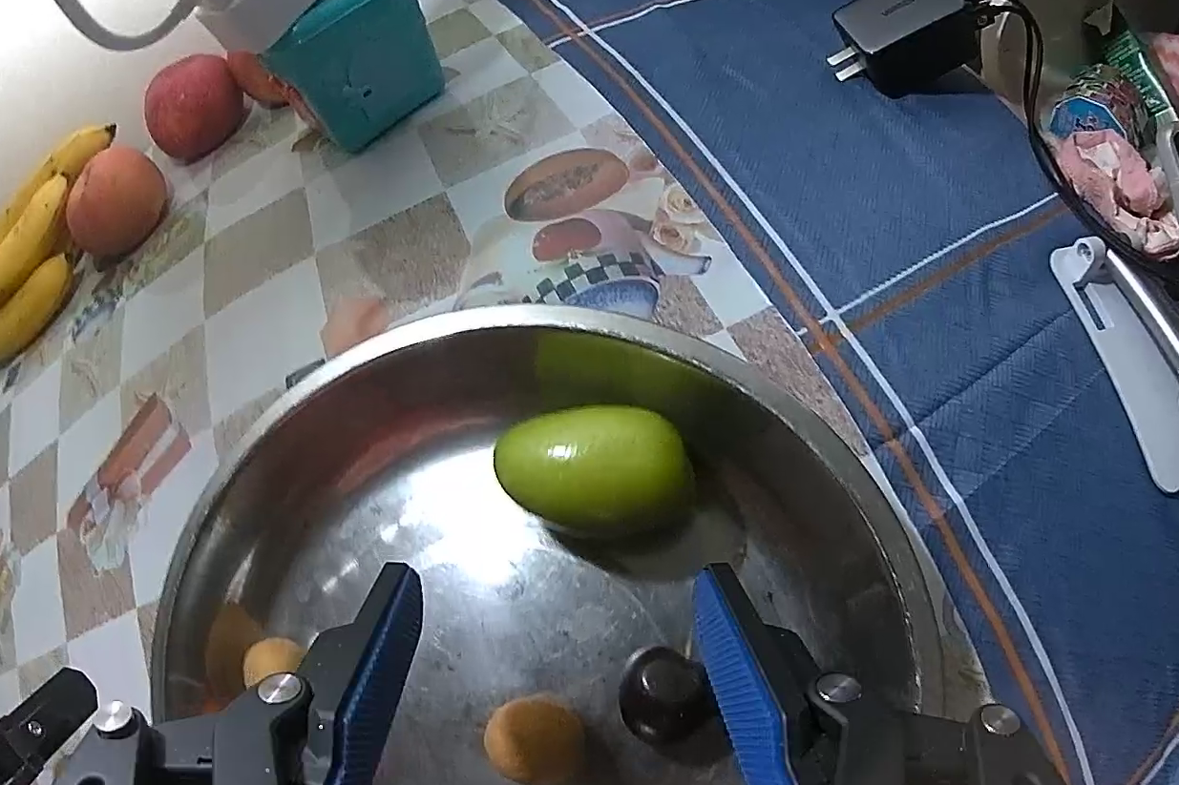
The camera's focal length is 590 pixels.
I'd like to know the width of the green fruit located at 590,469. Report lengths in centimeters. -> approx. 4 centimeters
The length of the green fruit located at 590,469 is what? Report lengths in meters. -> approx. 0.05 meters
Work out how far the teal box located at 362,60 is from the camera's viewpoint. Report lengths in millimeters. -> approx. 234 millimeters
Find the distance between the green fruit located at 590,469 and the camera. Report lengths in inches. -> approx. 6 inches
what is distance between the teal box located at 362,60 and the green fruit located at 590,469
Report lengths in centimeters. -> approx. 23 centimeters
